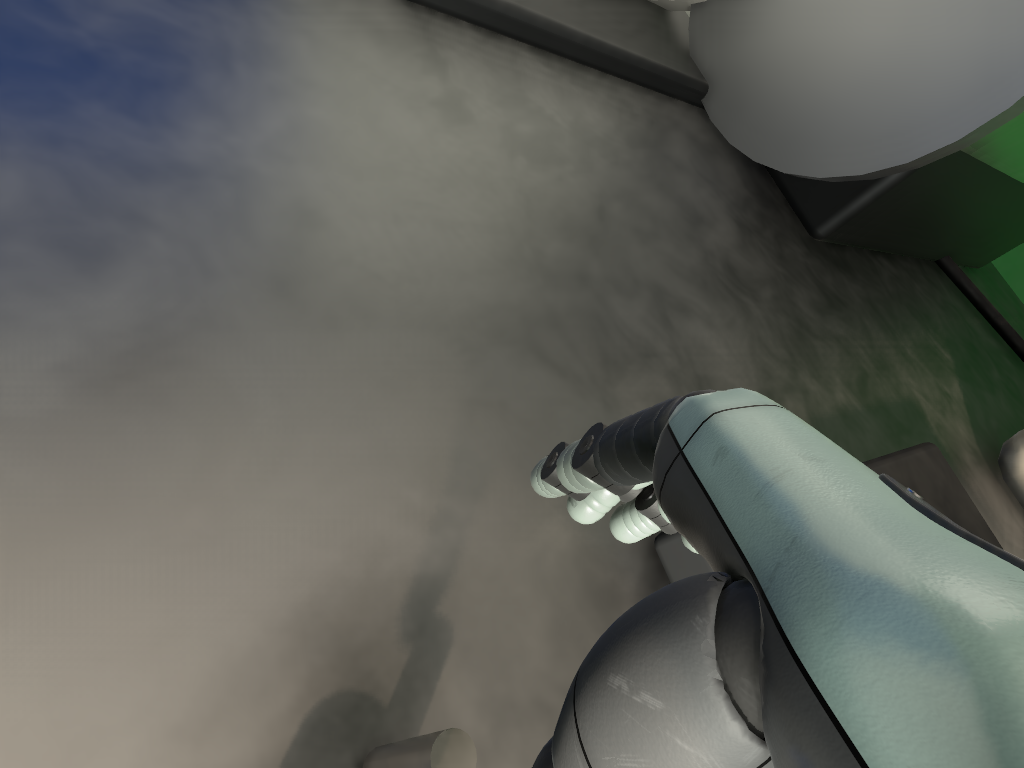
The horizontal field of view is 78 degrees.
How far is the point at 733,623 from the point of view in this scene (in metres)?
0.09

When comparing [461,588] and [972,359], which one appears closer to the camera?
[461,588]

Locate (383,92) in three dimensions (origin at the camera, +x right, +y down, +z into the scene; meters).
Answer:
(-0.090, -0.204, 0.445)

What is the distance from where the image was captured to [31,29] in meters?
0.31

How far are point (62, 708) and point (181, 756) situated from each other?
1.52 inches

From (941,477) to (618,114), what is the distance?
44.6 centimetres

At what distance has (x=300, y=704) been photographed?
0.23 meters

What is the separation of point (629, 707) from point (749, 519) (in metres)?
0.03

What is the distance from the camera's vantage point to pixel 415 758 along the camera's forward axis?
7.81 inches

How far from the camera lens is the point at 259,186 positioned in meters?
0.34

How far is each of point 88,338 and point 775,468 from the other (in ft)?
0.86

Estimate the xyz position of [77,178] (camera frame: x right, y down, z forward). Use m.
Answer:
(-0.195, -0.092, 0.286)

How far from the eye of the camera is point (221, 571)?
237mm

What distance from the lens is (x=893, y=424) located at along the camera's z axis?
0.63 meters

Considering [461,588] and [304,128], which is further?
[304,128]

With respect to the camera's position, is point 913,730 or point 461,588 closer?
point 913,730

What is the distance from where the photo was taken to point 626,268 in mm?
503

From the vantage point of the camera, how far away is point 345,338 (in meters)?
0.32

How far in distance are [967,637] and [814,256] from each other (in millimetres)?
766

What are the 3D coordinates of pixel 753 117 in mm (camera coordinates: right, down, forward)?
(271, -299, 715)

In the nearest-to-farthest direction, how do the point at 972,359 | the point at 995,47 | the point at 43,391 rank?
the point at 43,391 → the point at 995,47 → the point at 972,359

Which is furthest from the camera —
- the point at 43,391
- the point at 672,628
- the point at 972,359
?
the point at 972,359

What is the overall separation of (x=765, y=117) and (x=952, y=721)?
2.491 ft
